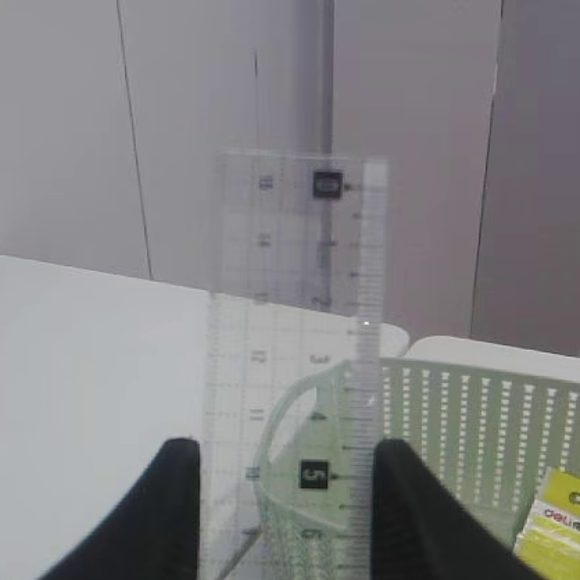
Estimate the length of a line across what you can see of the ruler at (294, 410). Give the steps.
Physical span ≈ 2.9 cm
Opposite edges: (206, 408), (378, 412)
Span in the image = √((378 − 206)² + (412 − 408)²) = 172 px
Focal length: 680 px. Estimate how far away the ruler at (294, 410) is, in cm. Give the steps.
Depth = focal length × physical span ÷ span in the image = 680 × 2.9 ÷ 172 = 11.5 cm
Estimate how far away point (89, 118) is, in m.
1.022
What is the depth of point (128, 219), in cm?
114.2
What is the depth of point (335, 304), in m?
0.115
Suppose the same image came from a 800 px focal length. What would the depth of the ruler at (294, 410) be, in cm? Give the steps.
Depth = focal length × physical span ÷ span in the image = 800 × 2.9 ÷ 172 = 13.5 cm
